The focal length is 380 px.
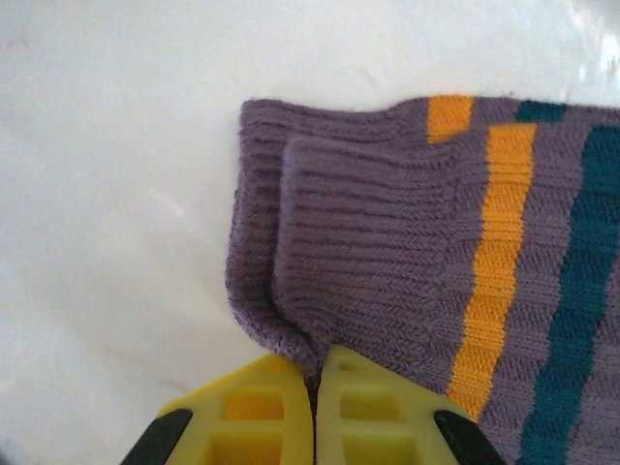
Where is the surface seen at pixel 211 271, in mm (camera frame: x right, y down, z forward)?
(-27, 11, 108)

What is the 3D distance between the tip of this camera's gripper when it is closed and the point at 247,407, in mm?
25

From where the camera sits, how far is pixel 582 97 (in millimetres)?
85

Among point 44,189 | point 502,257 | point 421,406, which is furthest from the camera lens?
point 44,189

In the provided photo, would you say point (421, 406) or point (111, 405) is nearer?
point (421, 406)

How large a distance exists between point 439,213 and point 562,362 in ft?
0.141

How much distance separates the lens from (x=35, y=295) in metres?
0.119

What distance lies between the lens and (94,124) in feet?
0.350

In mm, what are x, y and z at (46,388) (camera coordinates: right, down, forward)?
(-86, 52, 125)

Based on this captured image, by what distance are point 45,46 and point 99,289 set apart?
0.070 meters

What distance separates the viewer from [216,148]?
0.102m

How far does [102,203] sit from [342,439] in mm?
93

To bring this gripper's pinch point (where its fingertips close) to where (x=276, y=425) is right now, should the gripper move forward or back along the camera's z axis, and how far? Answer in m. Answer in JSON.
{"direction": "back", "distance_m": 0.034}

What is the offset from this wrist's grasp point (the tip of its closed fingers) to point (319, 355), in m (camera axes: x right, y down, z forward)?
(0.001, -0.006, -0.009)

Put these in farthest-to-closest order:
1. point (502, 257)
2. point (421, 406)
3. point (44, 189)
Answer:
point (44, 189)
point (502, 257)
point (421, 406)

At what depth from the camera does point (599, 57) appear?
0.083m

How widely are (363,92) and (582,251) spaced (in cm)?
6.1

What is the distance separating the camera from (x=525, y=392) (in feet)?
0.283

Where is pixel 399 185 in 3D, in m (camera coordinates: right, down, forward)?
(0.022, -0.011, 0.091)

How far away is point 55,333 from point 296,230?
0.089 m

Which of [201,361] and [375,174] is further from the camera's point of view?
[201,361]

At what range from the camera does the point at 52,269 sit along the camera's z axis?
0.116 metres

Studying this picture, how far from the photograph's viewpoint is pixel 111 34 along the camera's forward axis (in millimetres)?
101

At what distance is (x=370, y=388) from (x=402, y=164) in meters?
0.051

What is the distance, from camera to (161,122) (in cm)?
10.3

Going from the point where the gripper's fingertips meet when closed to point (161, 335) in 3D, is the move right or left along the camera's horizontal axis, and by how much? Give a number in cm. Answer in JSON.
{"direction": "left", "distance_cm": 4.5}

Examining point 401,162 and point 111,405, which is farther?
point 111,405
